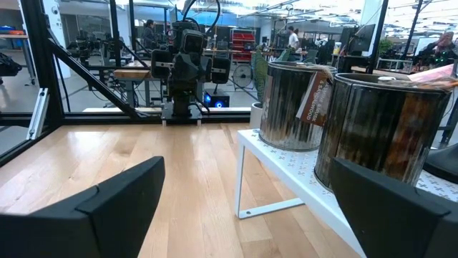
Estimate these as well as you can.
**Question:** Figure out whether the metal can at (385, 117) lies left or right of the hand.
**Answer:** right

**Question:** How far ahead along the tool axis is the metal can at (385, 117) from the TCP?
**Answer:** approximately 5.0 centimeters

